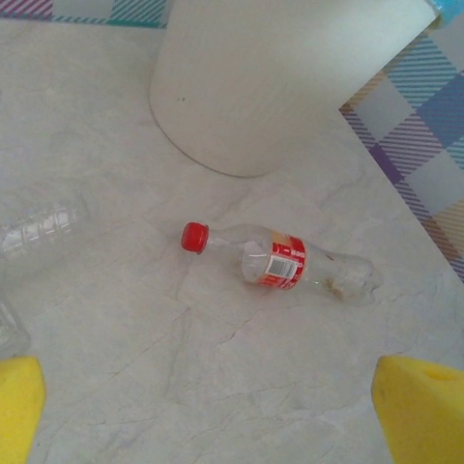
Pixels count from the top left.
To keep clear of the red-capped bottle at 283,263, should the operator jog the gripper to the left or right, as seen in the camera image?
left
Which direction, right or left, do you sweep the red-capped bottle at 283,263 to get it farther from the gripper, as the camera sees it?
right
